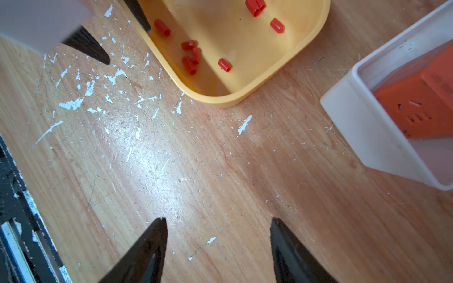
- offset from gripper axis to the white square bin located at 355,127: right 13.5 centimetres; up 2.5 centimetres
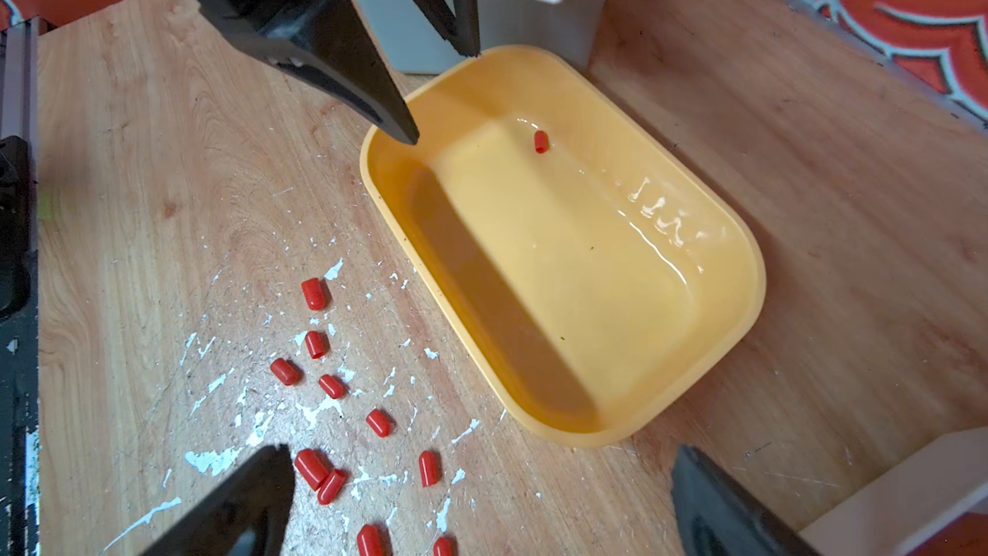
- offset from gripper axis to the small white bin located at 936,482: right 20.3 centimetres; down 7.9 centimetres
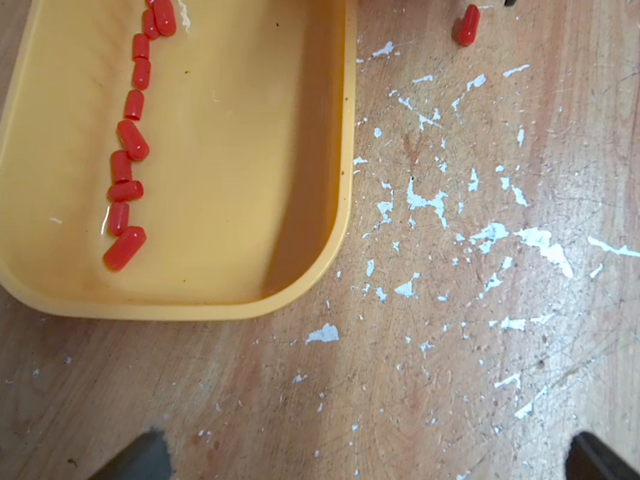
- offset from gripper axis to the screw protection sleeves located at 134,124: left 14.3 centimetres; up 2.6 centimetres
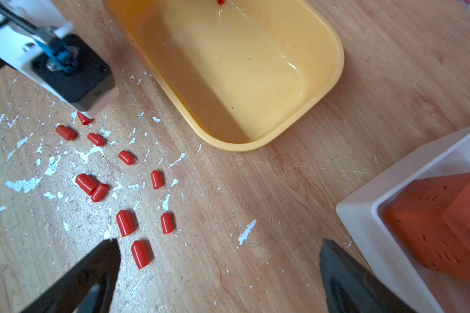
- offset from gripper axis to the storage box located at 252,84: right 3.5 centimetres; up 2.7 centimetres
